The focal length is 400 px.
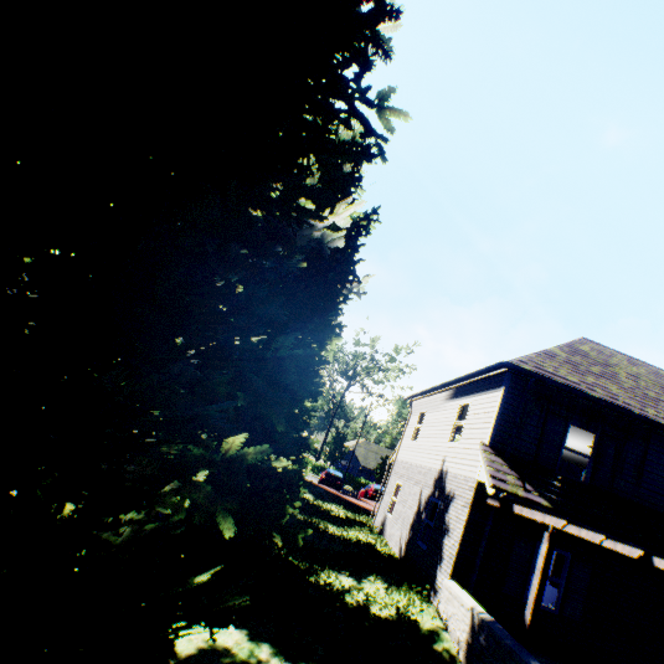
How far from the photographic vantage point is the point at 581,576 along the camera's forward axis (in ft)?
33.3

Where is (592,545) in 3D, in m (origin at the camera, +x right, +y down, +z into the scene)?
(5.15, 4.23, 7.44)

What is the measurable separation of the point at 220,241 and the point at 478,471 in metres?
11.1

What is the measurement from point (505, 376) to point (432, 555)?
5.78 m

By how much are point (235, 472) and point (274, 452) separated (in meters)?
4.60

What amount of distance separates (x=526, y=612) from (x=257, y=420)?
249 inches

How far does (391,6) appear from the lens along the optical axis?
89.4 inches

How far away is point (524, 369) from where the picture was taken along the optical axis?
11.1m

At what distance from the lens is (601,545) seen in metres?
7.46

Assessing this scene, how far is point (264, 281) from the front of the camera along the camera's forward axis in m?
7.22

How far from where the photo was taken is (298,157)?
5.89 ft

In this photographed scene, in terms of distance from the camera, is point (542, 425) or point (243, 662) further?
point (542, 425)

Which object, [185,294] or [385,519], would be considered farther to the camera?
[385,519]

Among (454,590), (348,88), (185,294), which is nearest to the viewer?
(185,294)

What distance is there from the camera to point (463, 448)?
1239 centimetres

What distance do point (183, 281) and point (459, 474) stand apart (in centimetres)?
1200

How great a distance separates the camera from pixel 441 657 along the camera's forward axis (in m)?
8.05

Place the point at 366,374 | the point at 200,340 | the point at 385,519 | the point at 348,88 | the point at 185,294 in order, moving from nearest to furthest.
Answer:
the point at 185,294 < the point at 200,340 < the point at 348,88 < the point at 385,519 < the point at 366,374

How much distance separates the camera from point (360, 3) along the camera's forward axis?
239 centimetres

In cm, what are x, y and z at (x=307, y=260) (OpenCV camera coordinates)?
(-41, -116, 662)

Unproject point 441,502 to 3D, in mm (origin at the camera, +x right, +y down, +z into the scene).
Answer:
(3513, 5513, 12382)

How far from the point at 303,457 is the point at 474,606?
402 inches

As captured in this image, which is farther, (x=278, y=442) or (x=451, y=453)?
(x=451, y=453)
